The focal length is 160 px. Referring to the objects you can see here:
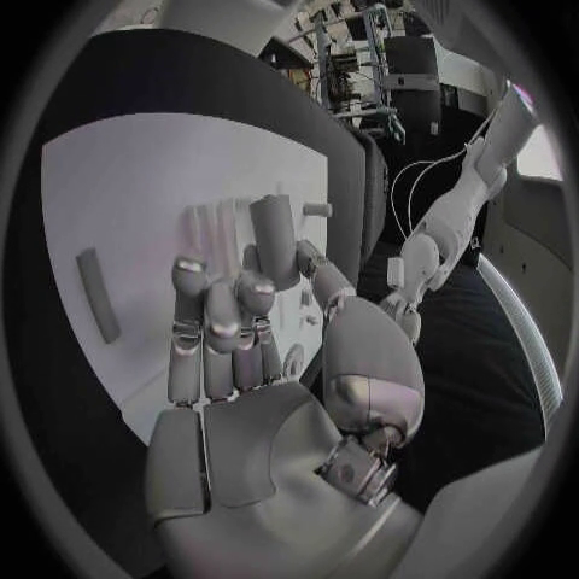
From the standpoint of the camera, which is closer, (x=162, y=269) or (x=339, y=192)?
(x=162, y=269)

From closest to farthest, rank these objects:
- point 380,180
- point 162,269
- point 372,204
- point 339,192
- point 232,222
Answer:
point 162,269, point 232,222, point 339,192, point 372,204, point 380,180

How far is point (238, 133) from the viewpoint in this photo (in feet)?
0.407

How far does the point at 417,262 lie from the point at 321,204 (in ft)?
0.734

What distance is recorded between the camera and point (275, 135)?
0.522 feet

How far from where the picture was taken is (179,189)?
0.327 feet

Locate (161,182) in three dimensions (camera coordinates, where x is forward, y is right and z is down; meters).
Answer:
(0.088, -0.090, -0.061)

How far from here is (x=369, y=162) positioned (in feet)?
2.367

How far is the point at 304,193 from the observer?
8.95 inches

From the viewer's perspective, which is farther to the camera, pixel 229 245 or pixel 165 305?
pixel 229 245

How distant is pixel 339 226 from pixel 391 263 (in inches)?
6.05

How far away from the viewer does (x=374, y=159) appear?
71.5 cm

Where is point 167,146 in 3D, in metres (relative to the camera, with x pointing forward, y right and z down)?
(0.083, -0.087, -0.083)

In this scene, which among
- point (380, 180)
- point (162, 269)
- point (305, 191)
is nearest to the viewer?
point (162, 269)

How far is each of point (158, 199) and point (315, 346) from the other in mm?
379

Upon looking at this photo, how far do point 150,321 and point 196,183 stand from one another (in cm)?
9.5

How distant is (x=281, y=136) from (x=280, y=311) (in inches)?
7.49

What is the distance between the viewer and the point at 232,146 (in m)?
0.124

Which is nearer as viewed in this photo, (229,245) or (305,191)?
(229,245)

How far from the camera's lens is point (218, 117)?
11.1cm

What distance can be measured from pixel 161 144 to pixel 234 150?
0.067 metres

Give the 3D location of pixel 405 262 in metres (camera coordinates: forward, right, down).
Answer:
(0.277, 0.247, -0.042)

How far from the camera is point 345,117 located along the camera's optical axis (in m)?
0.744
